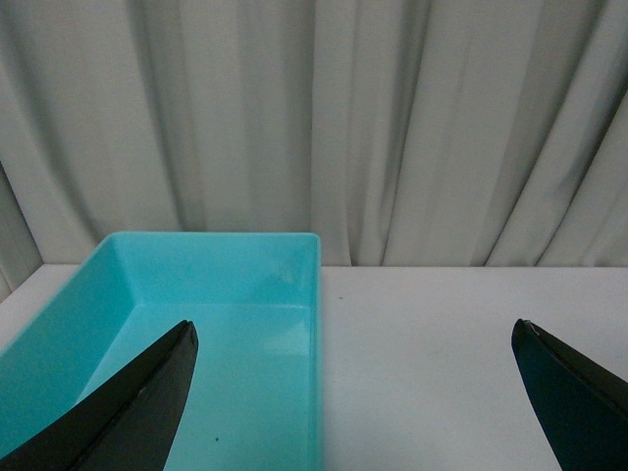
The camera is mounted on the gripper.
How far does pixel (66, 430) lie from the point of view of this shot? Answer in a sentence.

It's roughly 0.063 metres from the lens.

Say the depth of pixel (435, 143). Tell me briefly.

Approximately 0.452 metres.

Give the 3D distance separating pixel (150, 197) and pixel (380, 108). Answer in a sentence.

My estimate is 0.303 metres.

Along the viewing direction, how far away is pixel (380, 108)? Tell me briefly.

Around 0.438 metres.

What's the depth of pixel (237, 111) in this frame? Tell me briefly.

Close to 0.435 metres.

